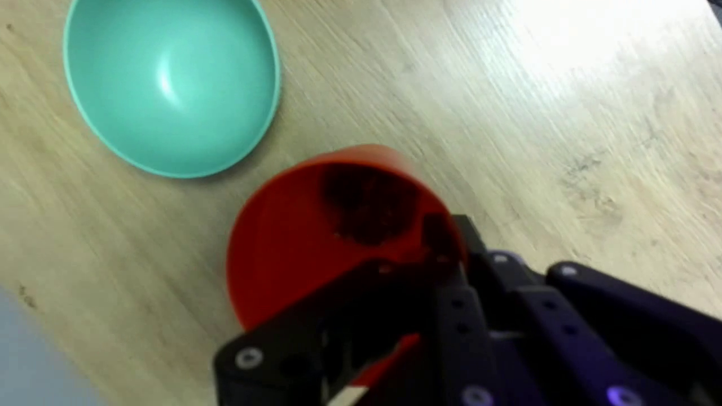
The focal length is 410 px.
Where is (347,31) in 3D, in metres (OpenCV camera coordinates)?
(-0.013, -0.131, 0.317)

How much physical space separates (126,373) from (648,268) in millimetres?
488

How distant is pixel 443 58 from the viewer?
0.32m

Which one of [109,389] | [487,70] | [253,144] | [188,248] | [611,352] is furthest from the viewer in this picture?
[109,389]

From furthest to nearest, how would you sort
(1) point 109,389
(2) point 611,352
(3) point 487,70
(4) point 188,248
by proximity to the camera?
(1) point 109,389, (4) point 188,248, (3) point 487,70, (2) point 611,352

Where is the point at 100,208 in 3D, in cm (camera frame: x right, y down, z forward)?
(-23.7, 0.6, 37.2)

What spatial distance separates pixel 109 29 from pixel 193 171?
0.11 metres

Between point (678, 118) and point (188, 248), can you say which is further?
point (188, 248)

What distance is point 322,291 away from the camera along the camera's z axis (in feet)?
0.36

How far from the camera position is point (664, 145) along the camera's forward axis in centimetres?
31.3

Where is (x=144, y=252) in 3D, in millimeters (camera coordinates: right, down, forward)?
(-201, 45, 378)

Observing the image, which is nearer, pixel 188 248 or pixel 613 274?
pixel 613 274

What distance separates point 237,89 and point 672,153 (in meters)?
0.34

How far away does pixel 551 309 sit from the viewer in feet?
0.32

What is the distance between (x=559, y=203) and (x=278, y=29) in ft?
0.85

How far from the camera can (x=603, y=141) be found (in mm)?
317

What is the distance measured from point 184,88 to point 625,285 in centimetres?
32.7

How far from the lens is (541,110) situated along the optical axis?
316 millimetres

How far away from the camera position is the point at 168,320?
39.3 cm

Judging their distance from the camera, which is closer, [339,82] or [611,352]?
[611,352]

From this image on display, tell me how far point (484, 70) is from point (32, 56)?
37.0 centimetres

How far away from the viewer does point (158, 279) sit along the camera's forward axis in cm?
38.3

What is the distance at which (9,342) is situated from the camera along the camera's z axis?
0.41 metres
